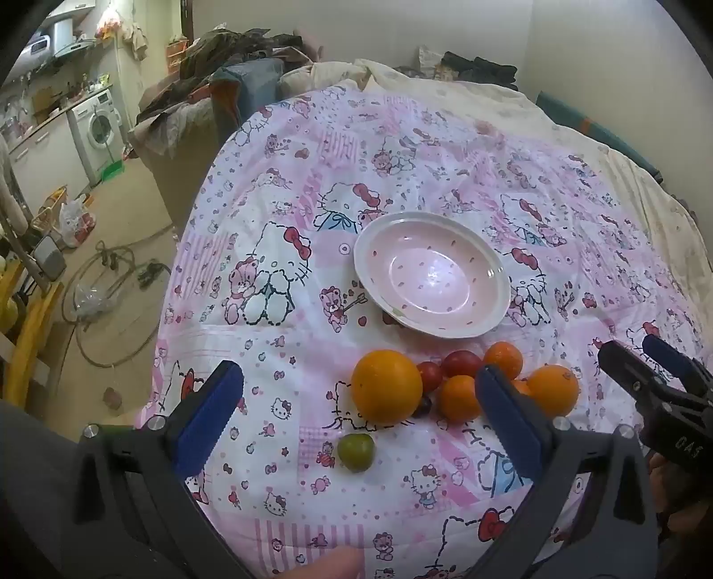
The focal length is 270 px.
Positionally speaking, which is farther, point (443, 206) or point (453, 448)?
point (443, 206)

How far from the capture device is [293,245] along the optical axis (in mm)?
308

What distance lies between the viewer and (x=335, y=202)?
38.9cm

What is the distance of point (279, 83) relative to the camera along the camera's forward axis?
0.639m

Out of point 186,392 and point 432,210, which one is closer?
point 186,392

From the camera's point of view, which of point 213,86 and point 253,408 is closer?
point 253,408

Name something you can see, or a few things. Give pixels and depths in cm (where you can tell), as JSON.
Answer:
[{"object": "Hello Kitty bedspread", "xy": [276, 187], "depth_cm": 38.0}, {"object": "green fruit", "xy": [355, 452], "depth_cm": 17.7}, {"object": "washing machine", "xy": [100, 129]}]

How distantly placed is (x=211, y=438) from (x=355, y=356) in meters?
0.191

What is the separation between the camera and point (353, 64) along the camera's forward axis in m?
0.820

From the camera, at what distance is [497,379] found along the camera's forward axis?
0.288 ft

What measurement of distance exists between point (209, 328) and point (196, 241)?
159mm

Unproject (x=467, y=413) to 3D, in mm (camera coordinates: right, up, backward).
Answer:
(94, -109, -204)

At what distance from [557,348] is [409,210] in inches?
10.64

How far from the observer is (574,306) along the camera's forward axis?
0.321 meters

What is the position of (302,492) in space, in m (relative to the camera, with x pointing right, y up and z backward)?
(-0.042, -0.156, -0.161)

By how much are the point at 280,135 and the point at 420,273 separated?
37.4 cm

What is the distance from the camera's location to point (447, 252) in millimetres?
367

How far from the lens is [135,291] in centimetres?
83.4
